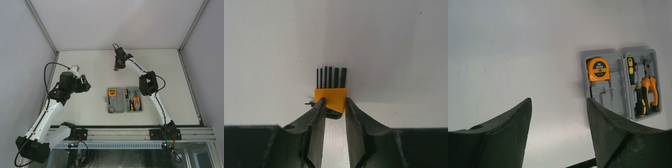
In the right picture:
**Question:** Please estimate how far the tape measure at <598, 69> lies from the case at <616, 94>.
A. 9.6 cm
B. 16.3 cm
**Answer:** A

**Question:** What's the depth to the screwdriver at <641, 101>?
A. 69.7 cm
B. 124.5 cm
C. 39.1 cm
D. 222.3 cm
**Answer:** C

**Question:** Depth-wise, the case at <616, 94> or the spot at pixel <513, 20>: which comes first?
A. the case at <616, 94>
B. the spot at pixel <513, 20>
**Answer:** B

**Question:** Which is farther away in this picture, the pliers at <651, 88> or the spot at pixel <538, 84>?
A. the pliers at <651, 88>
B. the spot at pixel <538, 84>
**Answer:** A

**Question:** Is the tape measure at <598, 69> nearer the camera than the spot at pixel <513, 133>, or is it the reverse?
A. the spot at pixel <513, 133>
B. the tape measure at <598, 69>
**Answer:** A

**Question:** Roughly how far is the screwdriver at <641, 101> from the spot at pixel <525, 21> in the actual scene?
A. 18.9 cm
B. 75.9 cm
C. 37.8 cm
**Answer:** C

**Question:** Which has the lower depth value, the spot at pixel <619, 46> or the spot at pixel <513, 39>?
A. the spot at pixel <513, 39>
B. the spot at pixel <619, 46>
**Answer:** A

**Question:** Find the distance between the spot at pixel <525, 21> and the camera.
A. 51.3 cm
B. 30.9 cm
**Answer:** B

